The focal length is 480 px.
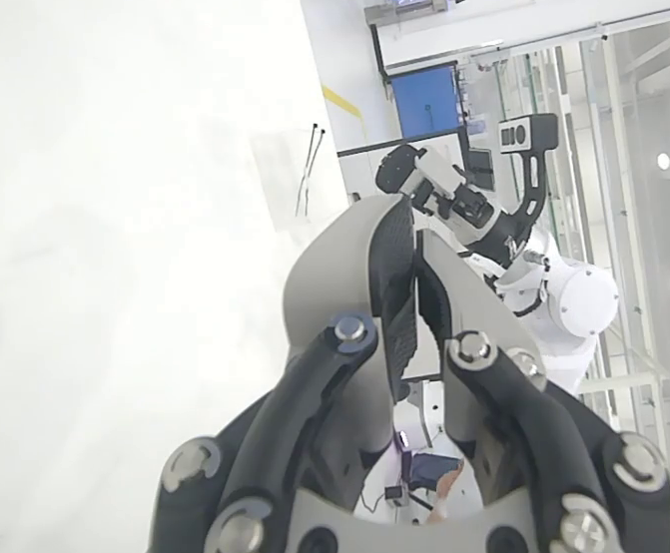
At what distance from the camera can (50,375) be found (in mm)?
214

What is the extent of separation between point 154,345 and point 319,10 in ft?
9.76

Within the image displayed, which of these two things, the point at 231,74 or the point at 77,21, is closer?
the point at 77,21

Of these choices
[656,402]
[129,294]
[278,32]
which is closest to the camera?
[129,294]

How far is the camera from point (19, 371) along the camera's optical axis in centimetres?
20.2

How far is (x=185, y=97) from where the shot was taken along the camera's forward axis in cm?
33.6

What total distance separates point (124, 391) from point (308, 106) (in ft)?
1.50

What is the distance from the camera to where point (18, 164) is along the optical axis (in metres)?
0.21

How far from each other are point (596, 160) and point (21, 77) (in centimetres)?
502.7

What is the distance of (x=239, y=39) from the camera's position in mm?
438

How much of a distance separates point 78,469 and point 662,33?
4.81 metres

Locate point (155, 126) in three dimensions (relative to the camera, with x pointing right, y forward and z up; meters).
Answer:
(-0.112, 0.301, 0.097)

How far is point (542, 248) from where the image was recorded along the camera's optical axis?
1.328 ft

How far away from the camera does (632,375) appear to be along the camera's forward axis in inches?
171.99

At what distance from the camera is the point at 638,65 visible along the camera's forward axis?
365.9cm

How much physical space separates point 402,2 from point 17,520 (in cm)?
460.2

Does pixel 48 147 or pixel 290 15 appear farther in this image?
pixel 290 15

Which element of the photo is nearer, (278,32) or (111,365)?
(111,365)

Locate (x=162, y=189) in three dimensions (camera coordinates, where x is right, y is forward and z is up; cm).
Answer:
(-10.5, 29.7, 5.5)

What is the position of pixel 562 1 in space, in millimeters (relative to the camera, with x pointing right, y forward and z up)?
(1784, 3111, 2172)

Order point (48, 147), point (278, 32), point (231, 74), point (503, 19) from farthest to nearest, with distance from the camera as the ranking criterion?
point (503, 19) → point (278, 32) → point (231, 74) → point (48, 147)

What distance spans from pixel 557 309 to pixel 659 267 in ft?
15.39

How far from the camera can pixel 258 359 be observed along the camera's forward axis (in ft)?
1.23
